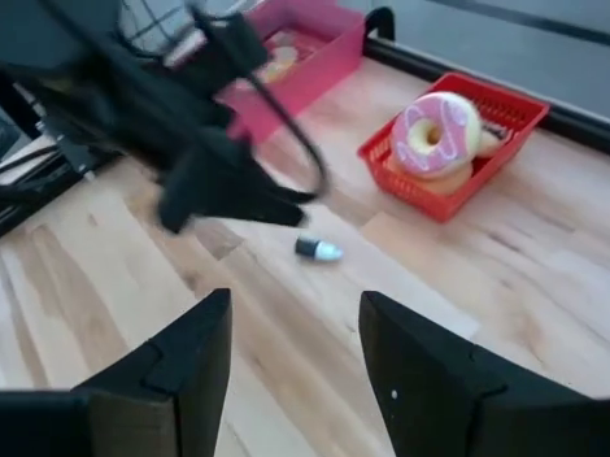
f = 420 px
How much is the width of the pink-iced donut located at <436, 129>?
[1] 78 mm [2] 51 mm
[1] 78 mm
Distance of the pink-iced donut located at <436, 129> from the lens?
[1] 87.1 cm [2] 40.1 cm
[2] 40.1 cm
